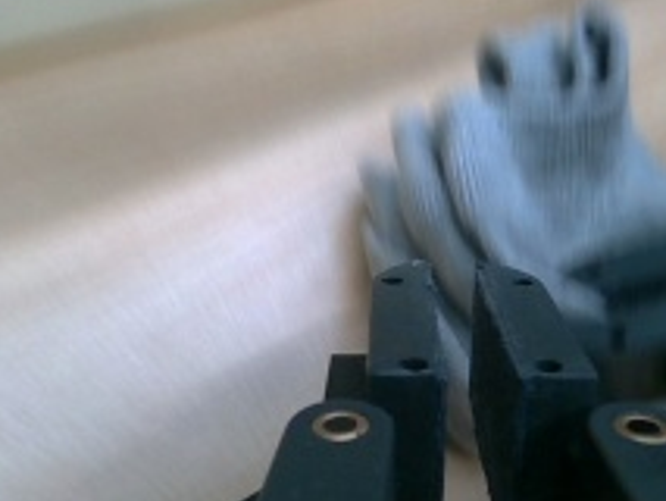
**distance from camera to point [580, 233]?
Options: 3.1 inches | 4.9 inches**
4.9 inches

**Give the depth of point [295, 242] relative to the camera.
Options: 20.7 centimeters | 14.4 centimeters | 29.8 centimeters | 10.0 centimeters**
14.4 centimeters

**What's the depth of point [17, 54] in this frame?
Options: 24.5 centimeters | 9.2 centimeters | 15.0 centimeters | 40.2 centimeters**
15.0 centimeters

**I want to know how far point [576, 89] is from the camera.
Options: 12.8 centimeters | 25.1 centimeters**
12.8 centimeters

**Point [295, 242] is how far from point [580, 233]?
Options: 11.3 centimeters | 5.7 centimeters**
5.7 centimeters

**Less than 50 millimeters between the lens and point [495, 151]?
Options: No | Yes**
No

